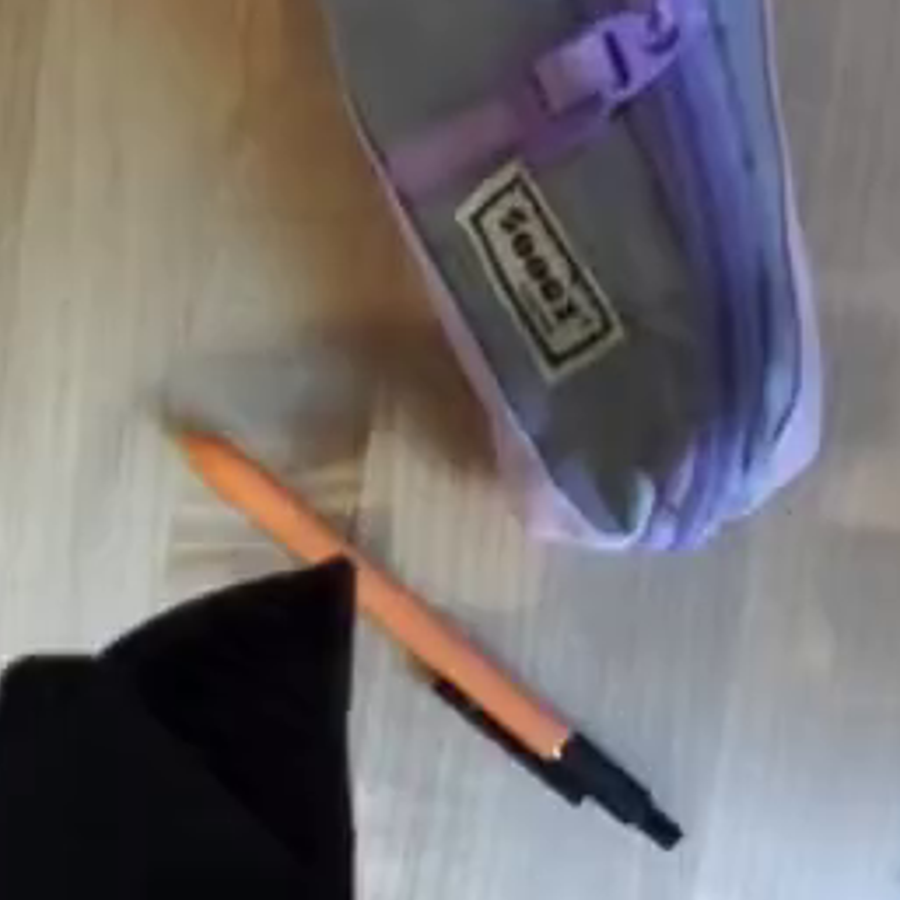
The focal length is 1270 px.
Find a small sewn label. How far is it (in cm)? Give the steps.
Pixel: (537, 271)
Edges: (485, 182), (591, 363)
Apparent size = √((591 − 485)² + (363 − 182)²) = 210 px
Actual size ≈ 4.0 cm
Depth = focal length × actual size / apparent size = 1270 × 4.0 / 210 = 24.2 cm
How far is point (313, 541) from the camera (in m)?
0.303
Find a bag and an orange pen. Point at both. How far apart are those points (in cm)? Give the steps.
Bag: pixel (548, 22), depth ≈ 22.5 cm
Orange pen: pixel (516, 719), depth ≈ 29.7 cm
Gap in the image plane ≈ 13.3 cm
Depth gap = 29.7 − 22.5 = 7.2 cm
Distance = √(gap in the image plane² + depth gap²) = √(13.3² + 7.2²) = 15.1 cm
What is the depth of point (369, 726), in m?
0.310
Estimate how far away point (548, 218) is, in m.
0.236
